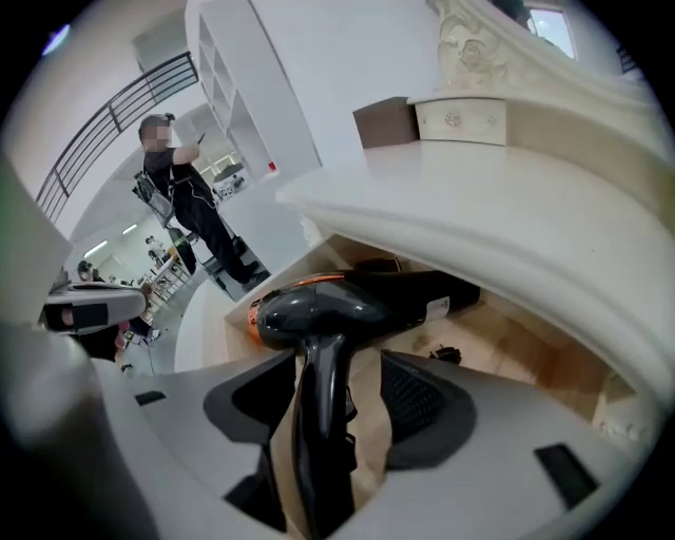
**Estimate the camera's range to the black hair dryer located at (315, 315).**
11.1 centimetres

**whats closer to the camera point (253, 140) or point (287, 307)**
Point (287, 307)

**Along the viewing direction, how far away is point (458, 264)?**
6.6 centimetres

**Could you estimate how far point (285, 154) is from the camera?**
68.1 centimetres

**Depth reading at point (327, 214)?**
13.1 centimetres

